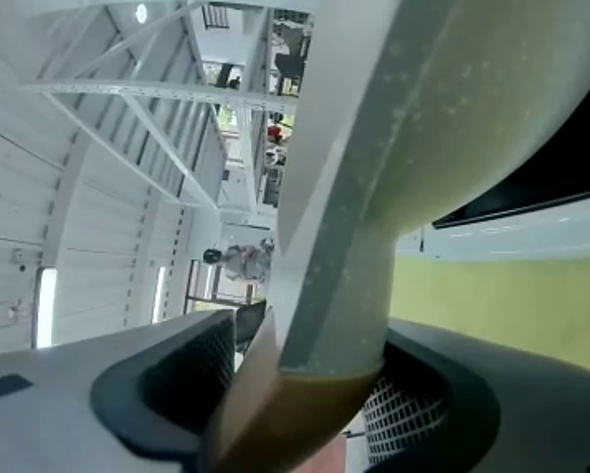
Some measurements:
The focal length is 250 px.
Estimate how far from the lens the surface at (129, 65) is.
I'd estimate 110.5 cm.
Estimate how far from the lens the surface at (480, 295) is.
I'd estimate 22.2 cm.
Estimate how far from the lens the surface at (242, 290) is.
I'd estimate 484.9 cm.
